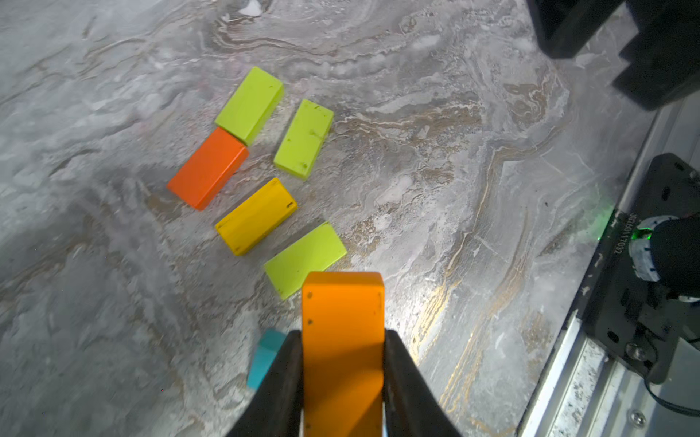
Seen from the camera, which is farther off, the teal block near (x=265, y=355) or the orange block near (x=343, y=302)? That's the teal block.
Find the depth of the yellow block near (x=256, y=216). 191mm or so.
Before I do anything, I need to know how wide the yellow block near (x=256, y=216) is. About 30mm, judging by the image.
Tell me the distance between the camera and the red-orange block near (x=208, y=168). Around 194mm.
